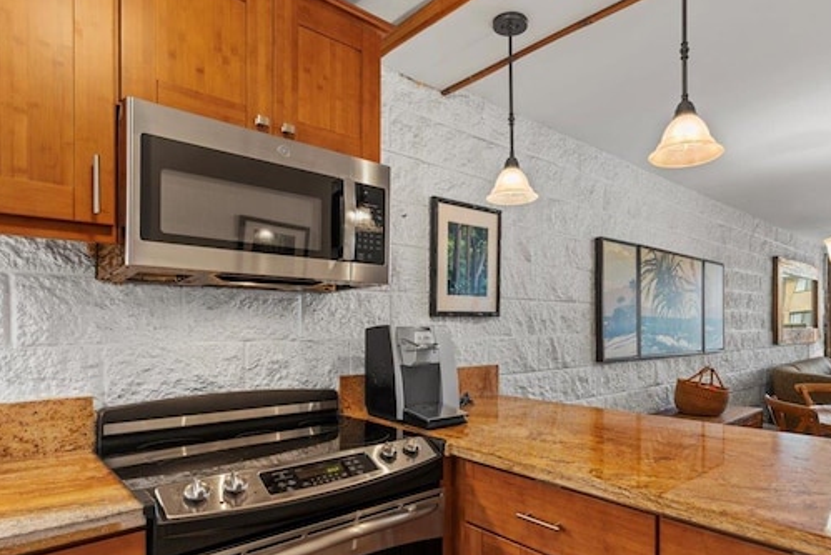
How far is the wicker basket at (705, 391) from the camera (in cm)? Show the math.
Opposite edges: (673, 392), (729, 392)
Actual size ~ 33.6 cm
Size in pixels = 729 - 673 = 56 px
Focal length ~ 540 px
Distance = focal length * actual size / size in pixels = 540 * 33.6 / 56 = 324.0 cm
